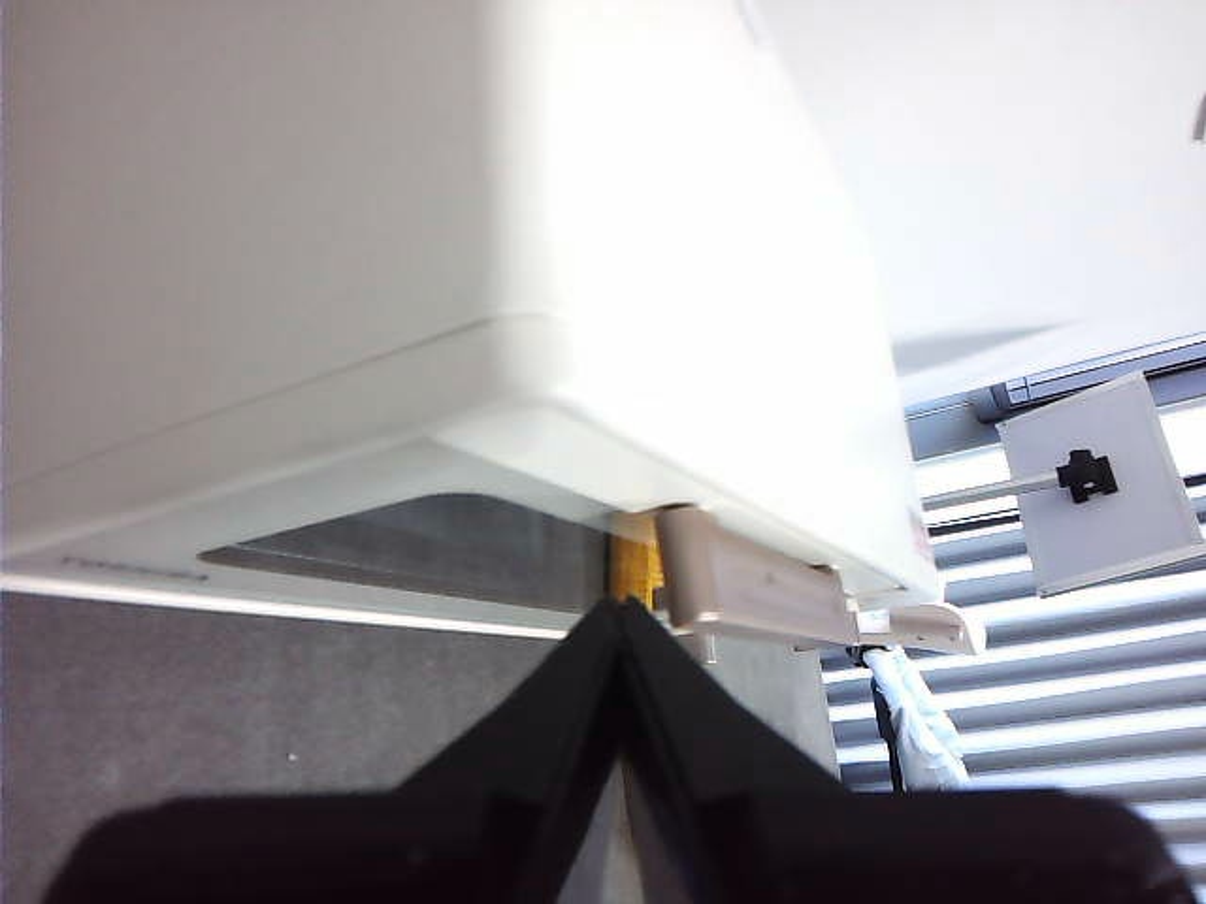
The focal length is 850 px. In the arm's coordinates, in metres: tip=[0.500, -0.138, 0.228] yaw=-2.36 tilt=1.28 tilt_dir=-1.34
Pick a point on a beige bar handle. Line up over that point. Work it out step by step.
Beige bar handle: at (756, 592)
Going straight down, the gripper lands at: (600, 663)
Offset right in the image ≈ 0.086 m
Offset up in the image ≈ 0.048 m
Image right, in the arm's axes = (cos(yaw), sin(yaw)) = (cos(-2.36), sin(-2.36)) = (-0.710, -0.704)
Image up, in the arm's axes = (-sin(yaw), cos(yaw)) = (0.704, -0.710)
Move = offset right · image right + offset up · image up = 0.086 · (-0.710, -0.704) + 0.048 · (0.704, -0.710) = (-0.027, -0.095) m
New position = tip + move = (0.500, -0.138) + (-0.027, -0.095) = (0.473, -0.233) m
Distance to move = √((-0.027)² + (-0.095)²) = 0.099 m
Already lined up (within 0.02 m)? 0.099 ≥ 0.02, so no
